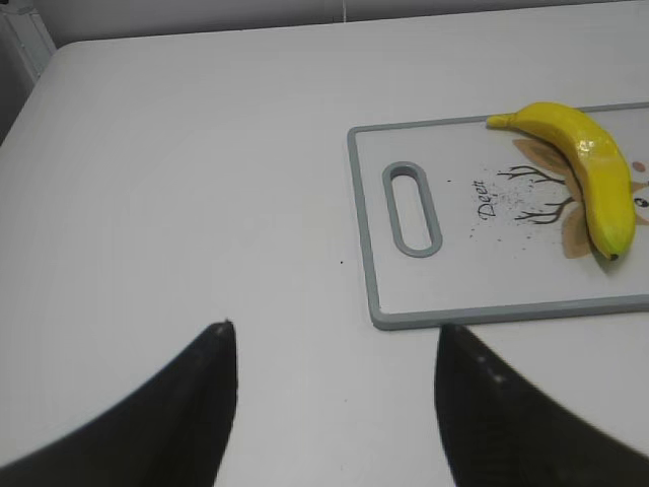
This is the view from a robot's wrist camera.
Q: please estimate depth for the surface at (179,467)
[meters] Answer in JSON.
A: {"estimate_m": 0.096}
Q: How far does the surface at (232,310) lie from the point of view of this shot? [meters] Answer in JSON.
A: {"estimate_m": 0.389}
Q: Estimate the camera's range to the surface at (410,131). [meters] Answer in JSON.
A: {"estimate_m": 0.500}
